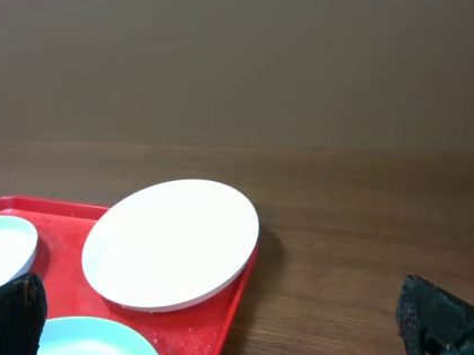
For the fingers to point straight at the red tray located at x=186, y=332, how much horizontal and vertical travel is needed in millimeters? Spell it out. thirty millimetres to the left, one hundred eighty-seven millimetres down
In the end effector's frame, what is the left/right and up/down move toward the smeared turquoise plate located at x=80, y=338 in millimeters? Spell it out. one hundred fourteen millimetres to the left, one hundred eighty-four millimetres down
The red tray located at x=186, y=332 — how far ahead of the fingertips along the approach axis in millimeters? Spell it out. one hundred forty-three millimetres
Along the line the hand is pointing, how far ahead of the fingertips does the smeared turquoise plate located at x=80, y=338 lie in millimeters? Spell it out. one hundred thirty-three millimetres
